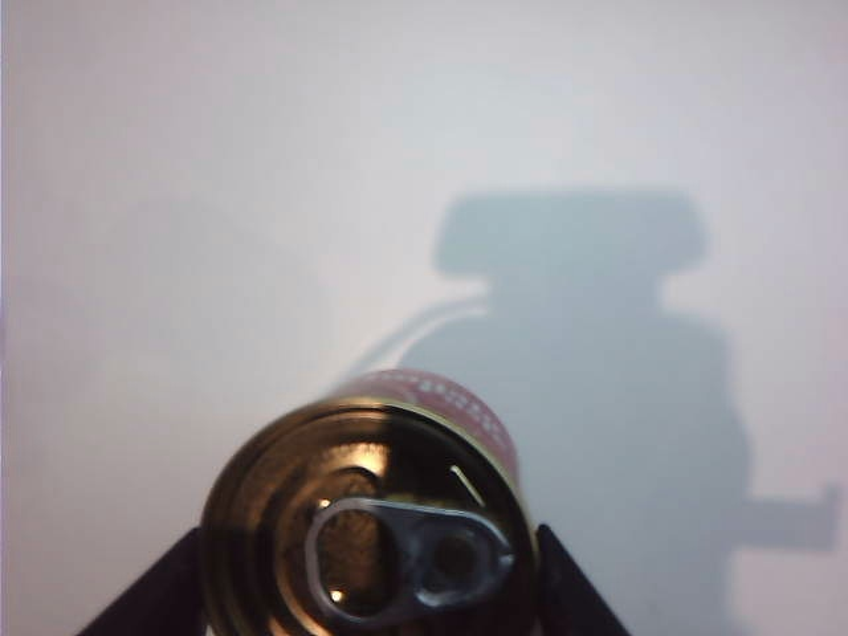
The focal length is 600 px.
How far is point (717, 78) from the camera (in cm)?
18.9
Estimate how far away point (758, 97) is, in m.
0.188
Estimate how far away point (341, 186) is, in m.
0.207
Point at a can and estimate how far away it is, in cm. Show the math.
Pixel: (366, 516)
Opposite edges: (207, 502), (521, 502)
Apparent size = 521 - 207 = 314 px
Physical size: about 5.0 cm
Distance = focal length * physical size / apparent size = 600 * 5.0 / 314 = 9.6 cm
